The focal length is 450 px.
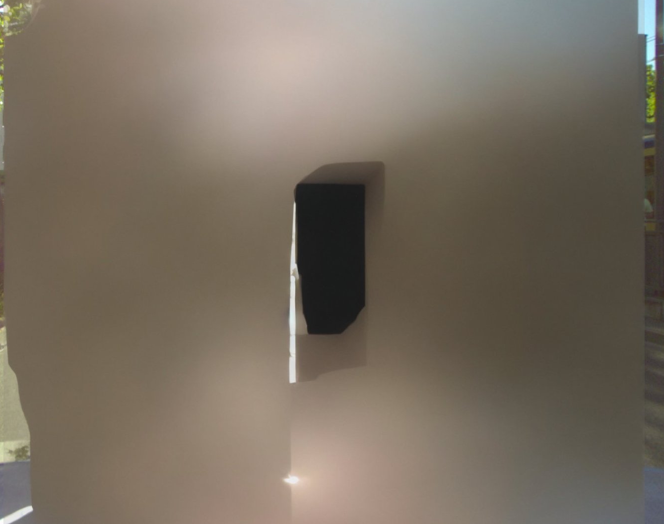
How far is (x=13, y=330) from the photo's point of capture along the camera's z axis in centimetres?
635

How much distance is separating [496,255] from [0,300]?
9.23 meters

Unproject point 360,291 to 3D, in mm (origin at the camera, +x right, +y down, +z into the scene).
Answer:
(466, 616, 10133)

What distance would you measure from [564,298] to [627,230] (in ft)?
4.52

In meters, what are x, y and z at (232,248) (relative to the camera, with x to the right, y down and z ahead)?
(-1.98, -0.26, 8.51)

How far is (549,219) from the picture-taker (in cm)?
987

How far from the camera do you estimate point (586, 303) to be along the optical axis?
7337mm

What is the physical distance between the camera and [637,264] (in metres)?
6.79

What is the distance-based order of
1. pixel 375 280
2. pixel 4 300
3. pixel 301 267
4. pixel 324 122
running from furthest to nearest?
pixel 324 122, pixel 301 267, pixel 375 280, pixel 4 300

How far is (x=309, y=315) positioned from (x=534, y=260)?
12.7 feet

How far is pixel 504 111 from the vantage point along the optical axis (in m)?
25.3

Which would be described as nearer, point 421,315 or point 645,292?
point 645,292

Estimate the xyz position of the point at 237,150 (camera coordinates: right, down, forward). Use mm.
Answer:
(-12259, -14145, 55255)

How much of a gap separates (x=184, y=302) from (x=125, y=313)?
42.6 inches

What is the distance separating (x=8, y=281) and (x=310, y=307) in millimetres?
6116

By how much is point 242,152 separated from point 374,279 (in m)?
45.0

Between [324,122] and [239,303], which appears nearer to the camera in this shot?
[239,303]

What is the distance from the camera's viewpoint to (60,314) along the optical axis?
7545 mm

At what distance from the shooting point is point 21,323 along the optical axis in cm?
662

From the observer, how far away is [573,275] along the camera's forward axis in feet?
25.3

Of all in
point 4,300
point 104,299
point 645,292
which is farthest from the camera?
point 104,299

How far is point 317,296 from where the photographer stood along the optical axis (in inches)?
378

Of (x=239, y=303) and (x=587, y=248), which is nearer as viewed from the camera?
(x=587, y=248)
